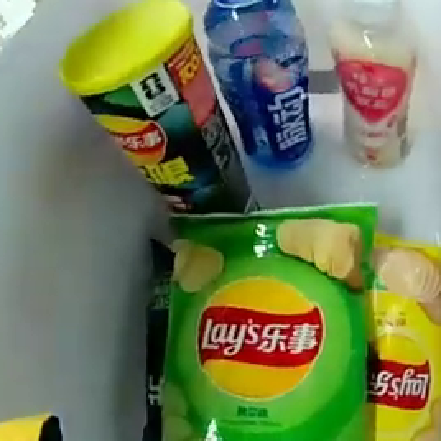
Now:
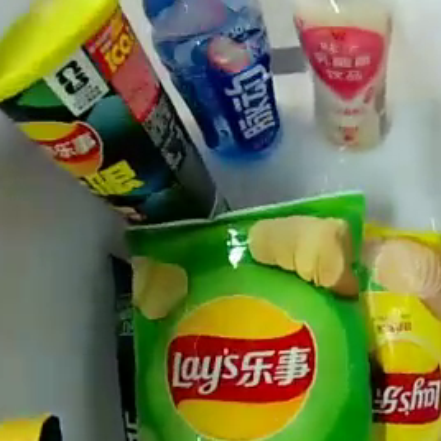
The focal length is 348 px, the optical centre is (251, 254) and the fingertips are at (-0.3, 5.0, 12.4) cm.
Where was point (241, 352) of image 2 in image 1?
[262, 323]
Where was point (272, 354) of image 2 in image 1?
[287, 327]
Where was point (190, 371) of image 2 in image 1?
[218, 335]
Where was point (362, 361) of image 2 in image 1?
[362, 346]
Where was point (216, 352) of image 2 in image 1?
[241, 321]
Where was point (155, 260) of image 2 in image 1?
[196, 243]
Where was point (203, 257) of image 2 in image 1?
[236, 245]
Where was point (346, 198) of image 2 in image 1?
[363, 208]
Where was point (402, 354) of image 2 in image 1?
[397, 346]
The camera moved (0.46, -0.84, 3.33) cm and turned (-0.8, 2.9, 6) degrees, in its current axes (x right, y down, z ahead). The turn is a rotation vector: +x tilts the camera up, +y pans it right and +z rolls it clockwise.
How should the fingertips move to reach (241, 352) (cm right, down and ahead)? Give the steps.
In image 1: (262, 323)
Lens distortion: small
Corrected for the turn = (262, 323) rotated by (0.8, -2.9, -6) degrees = (251, 317)
Parallax in y = 317 - 352 = -35 px
Pixels from centre = 317 - 254 = 63 px
Depth = (focal length * move down - pixels from centre * move ahead) / parallax = (348 * (-0.84) - 63 * 3.33) / (-35) = (-292.32 - 209.79) / (-35) = -502.11 / (-35) = 14.3 cm
Right of the camera = (x - centre x) * depth / focal length = (241 - 251) * 14.3 / 348 = -0.4 cm
Down from the camera = (y - centre y) * depth / focal length = (352 - 254) * 14.3 / 348 = 4.0 cm
Offset = (right, down, depth) - fingertips = (-0.4, 4.0, 14.3) - (-0.3, 5.0, 12.4) = (-0.1, -1.0, 1.9) cm
Would closing now pinch that exact spot? no
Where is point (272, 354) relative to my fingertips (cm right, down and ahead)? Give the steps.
In image 1: (287, 327)
Lens distortion: small
Corrected for the turn = (287, 327) rotated by (0.8, -2.9, -6) degrees = (276, 318)
Parallax in y = 318 - 354 = -36 px
Pixels from centre = 318 - 254 = 64 px
Depth = (focal length * move down - pixels from centre * move ahead) / parallax = (348 * (-0.84) - 64 * 3.33) / (-36) = (-292.32 - 213.12) / (-36) = -505.44 / (-36) = 14.0 cm
Right of the camera = (x - centre x) * depth / focal length = (272 - 251) * 14.0 / 348 = 0.8 cm
Down from the camera = (y - centre y) * depth / focal length = (354 - 254) * 14.0 / 348 = 4.0 cm
Offset = (right, down, depth) - fingertips = (0.8, 4.0, 14.0) - (-0.3, 5.0, 12.4) = (1.1, -1.0, 1.6) cm
Would closing now pinch that exact spot? no
